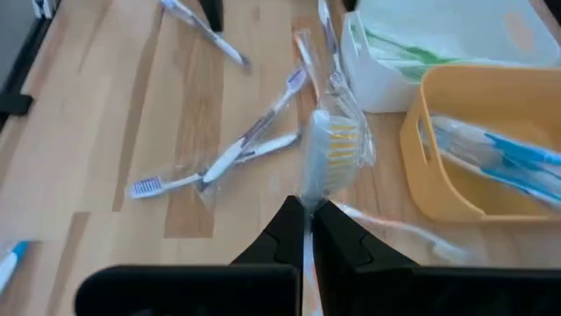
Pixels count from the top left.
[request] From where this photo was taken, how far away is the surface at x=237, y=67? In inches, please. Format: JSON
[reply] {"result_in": 14.0}
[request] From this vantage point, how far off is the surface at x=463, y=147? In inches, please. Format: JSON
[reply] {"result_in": 10.8}
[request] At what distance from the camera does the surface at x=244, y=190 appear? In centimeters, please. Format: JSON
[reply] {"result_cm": 28.7}
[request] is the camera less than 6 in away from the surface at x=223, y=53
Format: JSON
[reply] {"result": false}
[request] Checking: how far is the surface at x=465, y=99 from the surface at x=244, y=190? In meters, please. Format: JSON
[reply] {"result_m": 0.250}
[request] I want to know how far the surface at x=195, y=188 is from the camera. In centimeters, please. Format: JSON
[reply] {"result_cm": 28.5}
